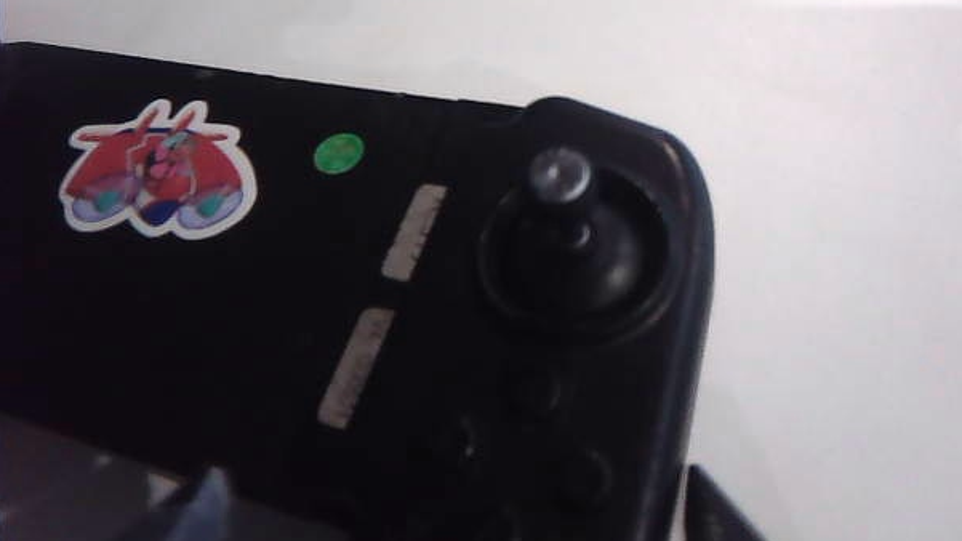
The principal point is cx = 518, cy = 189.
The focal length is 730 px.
In cm, what are the coordinates of the red cartoon sticker in a camera-aligned frame (x forward, y left, z up) whose origin is the gripper's fingertip point? [5.3, 6.4, 4.1]
If the camera's axes are x forward, y left, z up, what are the coordinates of the remote control relative to the camera, in cm? [11.8, 1.6, -2.0]
